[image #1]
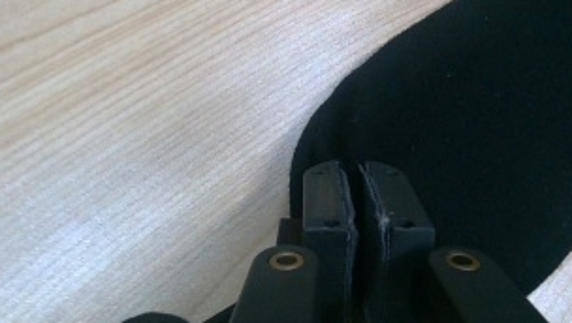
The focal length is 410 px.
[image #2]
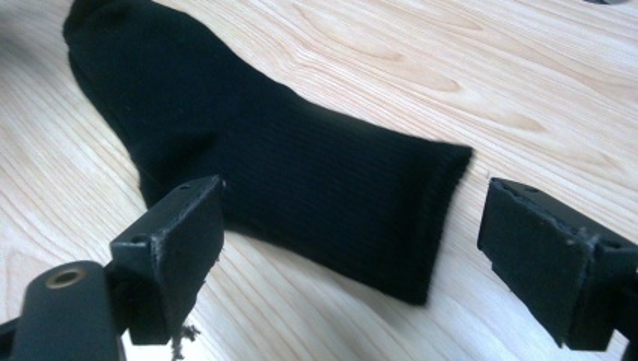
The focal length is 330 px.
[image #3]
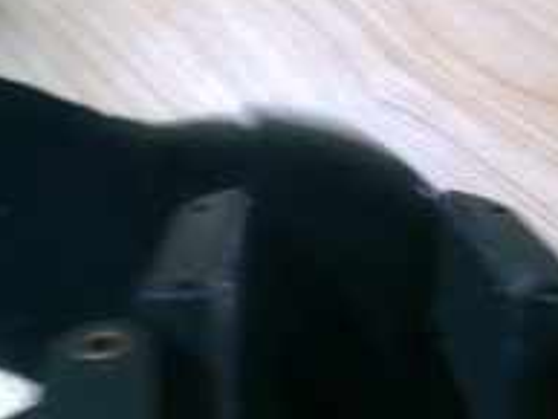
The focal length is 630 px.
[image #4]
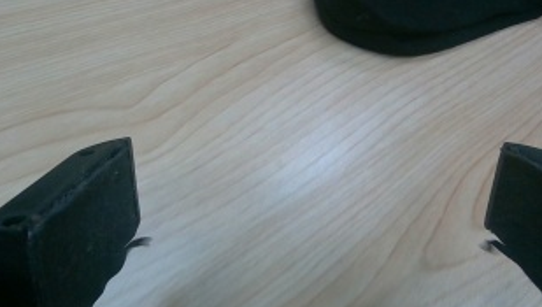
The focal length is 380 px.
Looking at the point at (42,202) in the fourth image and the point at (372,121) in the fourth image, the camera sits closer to the point at (42,202) in the fourth image.
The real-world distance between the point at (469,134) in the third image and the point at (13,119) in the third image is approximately 0.138 m.
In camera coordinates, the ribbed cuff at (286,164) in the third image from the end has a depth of 0.156 m.
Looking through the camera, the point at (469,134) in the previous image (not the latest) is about 0.194 m away.
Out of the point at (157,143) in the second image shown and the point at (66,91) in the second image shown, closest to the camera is the point at (157,143) in the second image shown.
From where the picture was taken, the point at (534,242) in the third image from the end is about 0.074 m away.
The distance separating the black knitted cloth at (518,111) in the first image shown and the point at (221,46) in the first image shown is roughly 0.097 m.
